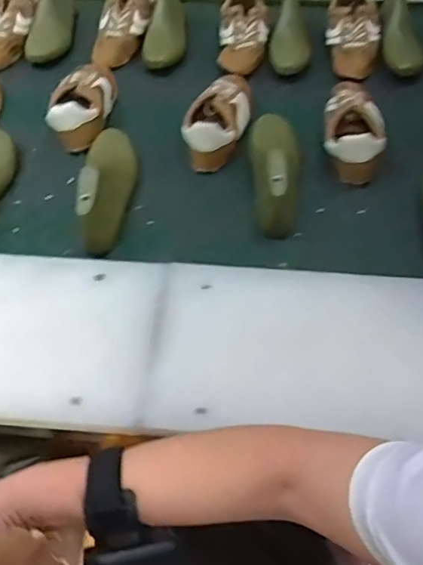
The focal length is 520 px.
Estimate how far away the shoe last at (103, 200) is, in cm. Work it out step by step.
Edge pixels: (126, 133), (85, 251)
Real size ≈ 20.1 cm
Size in the image = √((126 − 85)² + (251 − 133)²) = 125 px
Distance from the camera = focal length × real size ÷ size in the image = 520 × 20.1 ÷ 125 = 83.6 cm
